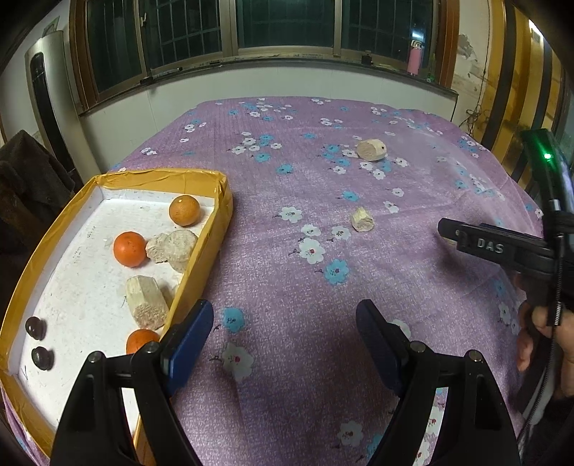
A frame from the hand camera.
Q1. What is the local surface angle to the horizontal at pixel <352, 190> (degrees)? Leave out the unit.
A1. 0

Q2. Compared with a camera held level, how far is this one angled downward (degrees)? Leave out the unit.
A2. 48

